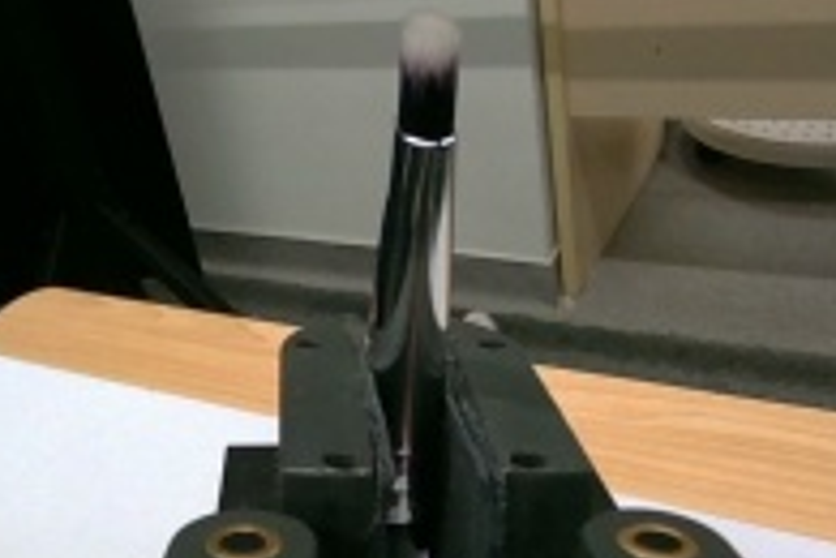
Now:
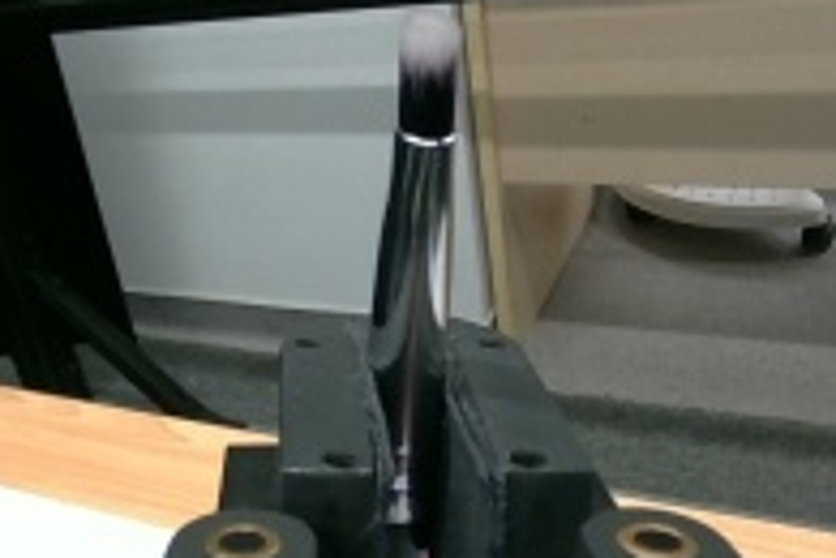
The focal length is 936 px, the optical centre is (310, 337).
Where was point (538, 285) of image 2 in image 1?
[603, 223]
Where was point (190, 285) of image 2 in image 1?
[255, 221]
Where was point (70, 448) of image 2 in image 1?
[154, 347]
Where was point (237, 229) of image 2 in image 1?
[302, 165]
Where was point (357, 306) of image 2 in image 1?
hidden
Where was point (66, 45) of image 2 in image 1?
out of view
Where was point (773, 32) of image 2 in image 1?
out of view
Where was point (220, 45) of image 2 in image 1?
out of view
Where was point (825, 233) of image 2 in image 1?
out of view
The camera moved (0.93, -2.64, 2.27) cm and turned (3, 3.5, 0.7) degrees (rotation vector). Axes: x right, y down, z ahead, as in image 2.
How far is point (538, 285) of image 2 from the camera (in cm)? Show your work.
Match in image 1: (603, 223)
Lens distortion: small
Without the rotation = (603, 223) rotated by (-3, -3.5, -0.7) degrees = (539, 271)
Shift in y = 271 - 285 = -14 px
Pixels from centre = 271 - 337 = -66 px
Depth = (focal length * move down - pixels from centre * move ahead) / shift = (936 * (-2.64) - (-66) * 2.27) / (-14) = (-2471.04 - (-149.82)) / (-14) = -2321.22 / (-14) = 165.8 cm
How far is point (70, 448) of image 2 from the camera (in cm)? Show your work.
Match in image 1: (154, 347)
Lens distortion: small
Without the rotation = (154, 347) rotated by (-3, -3.5, -0.7) degrees = (95, 399)
Shift in y = 399 - 448 = -49 px
Pixels from centre = 399 - 337 = 62 px
Depth = (focal length * move down - pixels from centre * move ahead) / shift = (936 * (-2.64) - 62 * 2.27) / (-49) = (-2471.04 - 140.74) / (-49) = -2611.78 / (-49) = 53.3 cm
